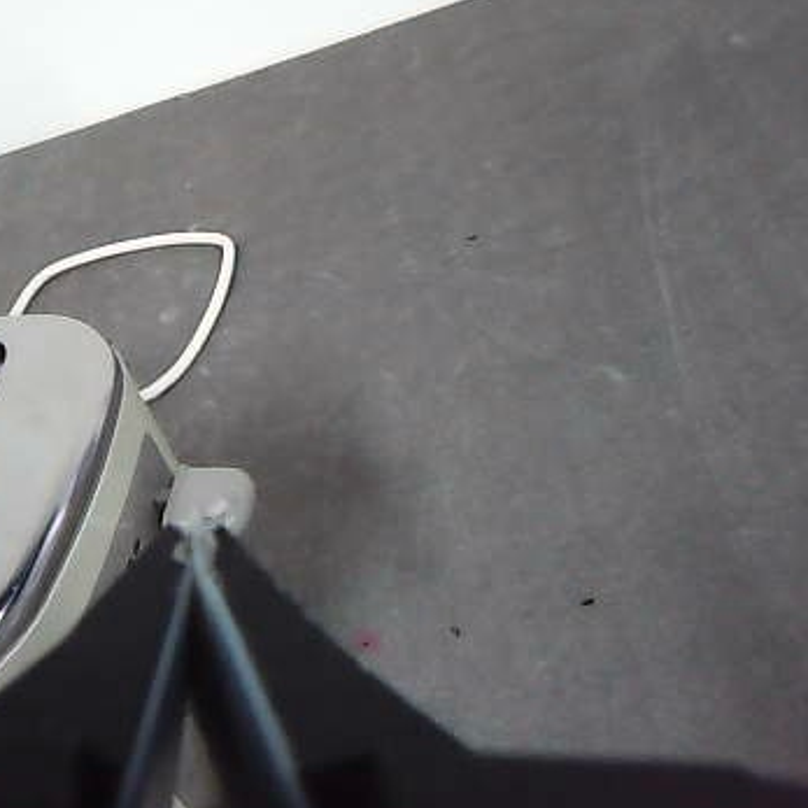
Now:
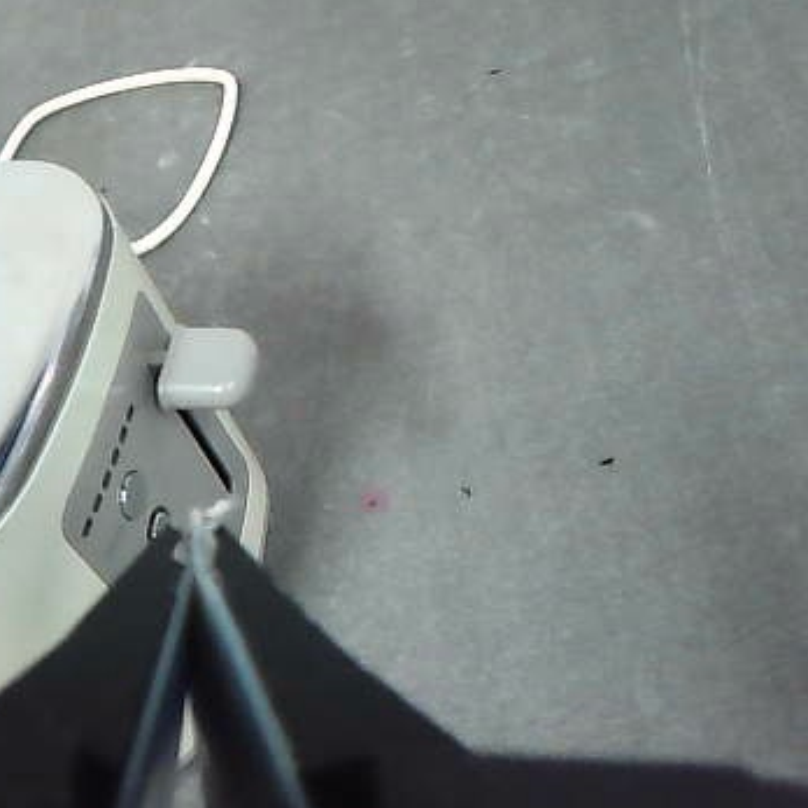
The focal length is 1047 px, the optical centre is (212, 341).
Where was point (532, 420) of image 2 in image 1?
[516, 562]
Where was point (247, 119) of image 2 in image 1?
[244, 279]
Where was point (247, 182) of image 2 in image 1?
[244, 337]
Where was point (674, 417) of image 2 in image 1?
[649, 560]
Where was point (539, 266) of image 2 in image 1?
[518, 416]
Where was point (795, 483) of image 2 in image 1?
[766, 622]
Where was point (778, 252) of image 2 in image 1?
[740, 404]
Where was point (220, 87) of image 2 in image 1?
[218, 249]
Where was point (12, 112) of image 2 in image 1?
[25, 271]
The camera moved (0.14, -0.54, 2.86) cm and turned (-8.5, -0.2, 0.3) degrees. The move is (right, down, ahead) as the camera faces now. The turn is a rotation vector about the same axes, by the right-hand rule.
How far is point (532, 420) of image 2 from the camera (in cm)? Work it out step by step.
Same point in image 1: (516, 562)
Lens distortion: small
Corrected for the turn = (516, 562) rotated by (8.5, 0.2, -0.3) degrees = (515, 402)
Shift in y = 402 − 420 = -18 px
Pixels from centre = 402 − 341 = 61 px
Depth = (focal length × move down − pixels from centre × move ahead) ÷ shift = (1047 × (-0.54) − 61 × 2.86) ÷ (-18) = (-565.38 − 174.46) ÷ (-18) = -739.84 ÷ (-18) = 41.1 cm
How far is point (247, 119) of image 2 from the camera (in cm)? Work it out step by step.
Same point in image 1: (244, 279)
Lens distortion: small
Corrected for the turn = (244, 279) rotated by (8.5, 0.2, -0.3) degrees = (248, 120)
Shift in x = 248 − 247 = 1 px, too small to triangulate
Depth by eye ≈ 59.0 cm
